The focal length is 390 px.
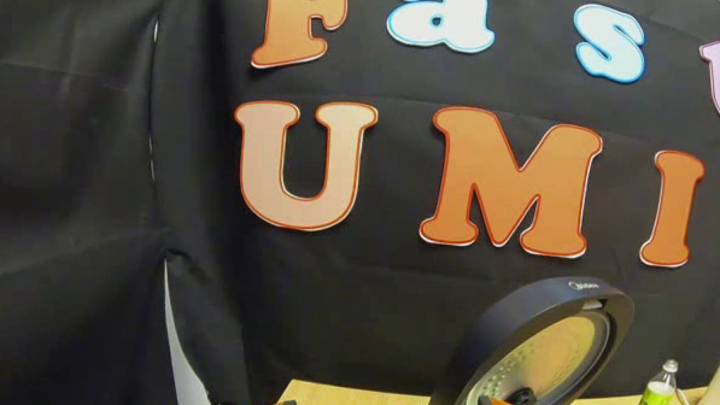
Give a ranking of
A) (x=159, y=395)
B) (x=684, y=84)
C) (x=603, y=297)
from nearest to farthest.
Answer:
1. (x=603, y=297)
2. (x=684, y=84)
3. (x=159, y=395)

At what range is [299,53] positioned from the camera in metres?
0.804

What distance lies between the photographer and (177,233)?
89.8 centimetres

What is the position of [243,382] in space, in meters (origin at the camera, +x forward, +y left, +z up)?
(0.992, 0.358, -0.596)

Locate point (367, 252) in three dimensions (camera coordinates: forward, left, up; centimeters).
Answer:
(81.1, -1.5, -12.0)

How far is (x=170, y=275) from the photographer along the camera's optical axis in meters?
0.899

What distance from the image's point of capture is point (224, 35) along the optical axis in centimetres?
84.1

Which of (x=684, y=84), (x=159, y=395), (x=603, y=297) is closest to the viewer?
(x=603, y=297)

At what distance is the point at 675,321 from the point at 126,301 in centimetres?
134.1

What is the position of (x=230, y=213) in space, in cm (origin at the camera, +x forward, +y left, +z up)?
(92.2, 32.1, -2.7)

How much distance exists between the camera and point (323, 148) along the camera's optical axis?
31.85 inches

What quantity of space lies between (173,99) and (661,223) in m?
1.223

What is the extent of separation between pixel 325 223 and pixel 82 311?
1.845 feet

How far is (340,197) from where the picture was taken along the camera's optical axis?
0.811 meters

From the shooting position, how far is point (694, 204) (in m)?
0.675

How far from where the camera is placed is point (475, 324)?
0.988 feet

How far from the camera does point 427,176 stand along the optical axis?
76.7cm

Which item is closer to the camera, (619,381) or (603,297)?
(603,297)

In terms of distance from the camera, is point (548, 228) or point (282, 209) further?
point (282, 209)

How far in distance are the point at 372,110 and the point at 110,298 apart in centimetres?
71.8

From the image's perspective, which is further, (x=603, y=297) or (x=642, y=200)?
(x=642, y=200)

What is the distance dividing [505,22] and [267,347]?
109.2 cm

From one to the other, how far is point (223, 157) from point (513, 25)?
75.7 cm
